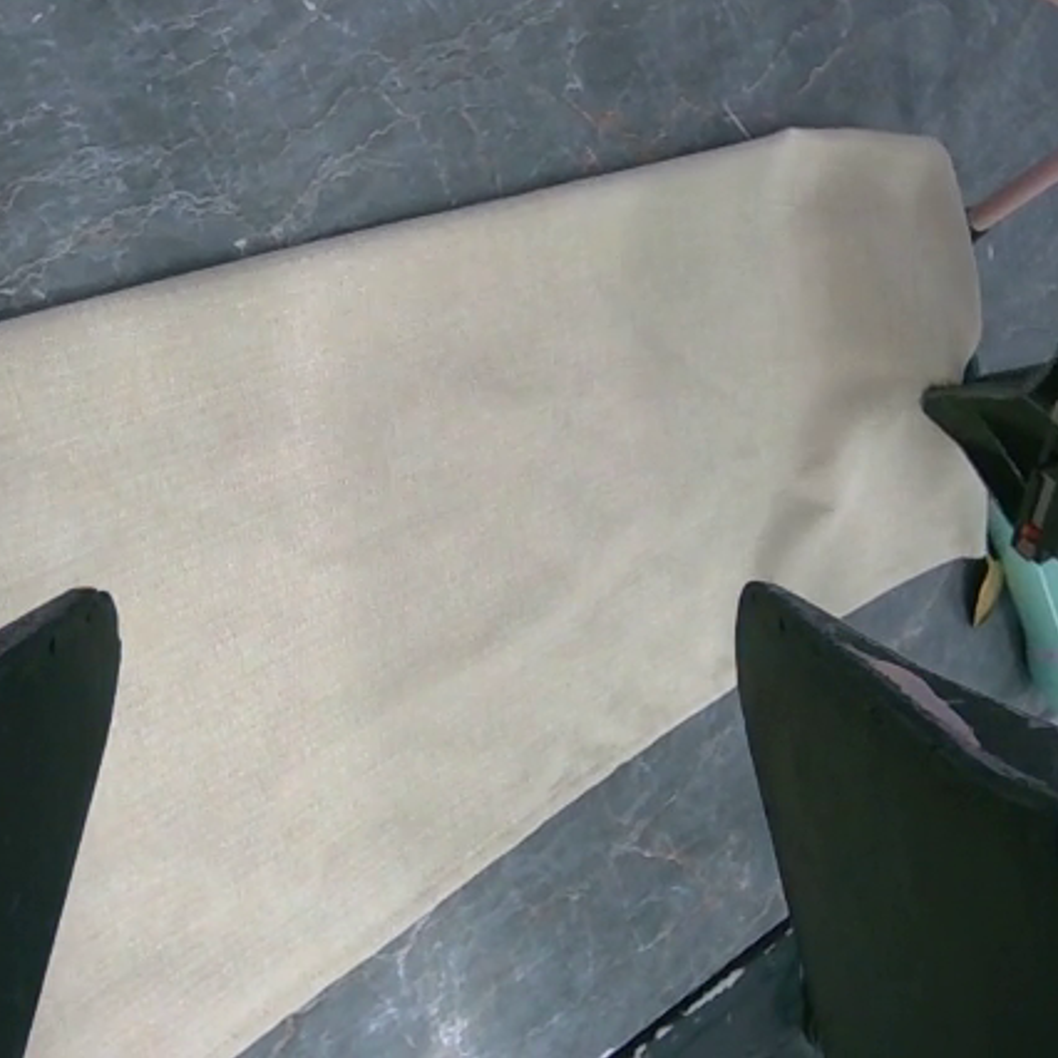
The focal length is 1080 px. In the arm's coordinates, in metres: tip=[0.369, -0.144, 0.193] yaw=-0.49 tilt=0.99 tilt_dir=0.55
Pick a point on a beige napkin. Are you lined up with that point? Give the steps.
Beige napkin: pixel (428, 453)
Going straight down, the gripper lands at: (18, 496)
Gap right in the image ≈ 0.141 m
Gap up in the image ≈ 0.005 m
Image right, in the arm's axes = (cos(yaw), sin(yaw)) = (cos(-0.49), sin(-0.49)) = (0.882, -0.471)
Image up, in the arm's axes = (-sin(yaw), cos(yaw)) = (0.471, 0.882)
Move = gap right × image right + gap up × image up = 0.141 × (0.882, -0.471) + 0.005 × (0.471, 0.882) = (0.127, -0.062) m
New position = tip + move = (0.369, -0.144) + (0.127, -0.062) = (0.496, -0.206) m
Length of the move = √(0.127² + (-0.062)²) = 0.141 m
Lined up (within 0.02 m)? 0.141 ≥ 0.02, so no
